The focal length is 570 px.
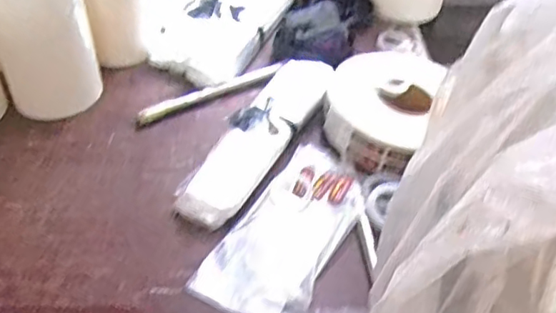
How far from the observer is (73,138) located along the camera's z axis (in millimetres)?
766

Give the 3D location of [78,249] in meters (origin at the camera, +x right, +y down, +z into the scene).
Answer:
(-0.232, 0.108, 0.633)

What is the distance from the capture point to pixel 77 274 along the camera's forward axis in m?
0.609

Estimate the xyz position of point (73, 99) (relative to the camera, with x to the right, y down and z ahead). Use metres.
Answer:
(-0.293, -0.080, 0.800)

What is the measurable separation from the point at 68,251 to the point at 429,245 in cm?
41.1

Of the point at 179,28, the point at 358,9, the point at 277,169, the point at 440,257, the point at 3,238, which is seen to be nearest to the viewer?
the point at 440,257

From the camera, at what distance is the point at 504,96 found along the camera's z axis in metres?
0.461

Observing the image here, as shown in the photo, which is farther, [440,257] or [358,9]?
[358,9]

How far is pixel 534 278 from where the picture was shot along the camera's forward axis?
0.429 metres

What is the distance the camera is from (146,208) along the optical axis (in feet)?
2.244

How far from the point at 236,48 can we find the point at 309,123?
0.574 ft

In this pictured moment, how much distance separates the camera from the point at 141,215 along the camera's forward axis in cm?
67.5

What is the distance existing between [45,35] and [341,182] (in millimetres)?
430

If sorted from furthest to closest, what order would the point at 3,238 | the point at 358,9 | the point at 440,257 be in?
the point at 358,9 > the point at 3,238 > the point at 440,257

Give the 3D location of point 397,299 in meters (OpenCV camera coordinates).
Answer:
(0.084, 0.103, 0.412)

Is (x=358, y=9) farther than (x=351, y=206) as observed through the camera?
Yes

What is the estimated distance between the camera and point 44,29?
738 millimetres

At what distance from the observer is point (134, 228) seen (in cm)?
66.0

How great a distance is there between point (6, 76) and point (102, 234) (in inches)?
10.60

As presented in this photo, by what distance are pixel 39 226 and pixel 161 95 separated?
27.1cm

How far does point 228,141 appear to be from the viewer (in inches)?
28.46

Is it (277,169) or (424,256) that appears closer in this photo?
(424,256)

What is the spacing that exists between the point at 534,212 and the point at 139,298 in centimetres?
39.5
